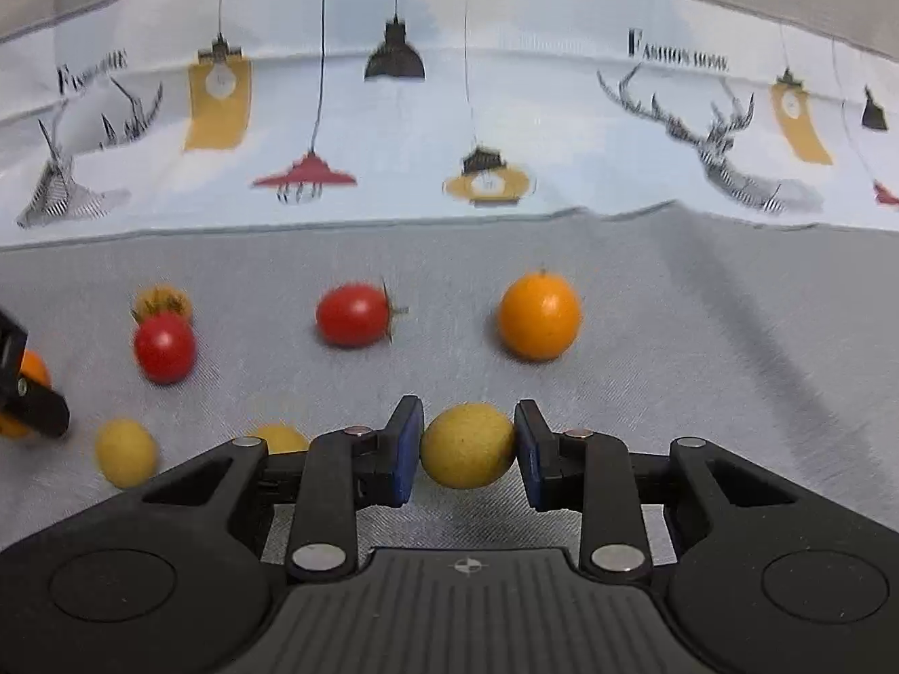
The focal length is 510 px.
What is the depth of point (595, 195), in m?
0.347
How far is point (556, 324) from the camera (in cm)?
21.4
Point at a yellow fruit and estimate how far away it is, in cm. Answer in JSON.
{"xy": [469, 446], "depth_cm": 12.4}
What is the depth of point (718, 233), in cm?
31.1
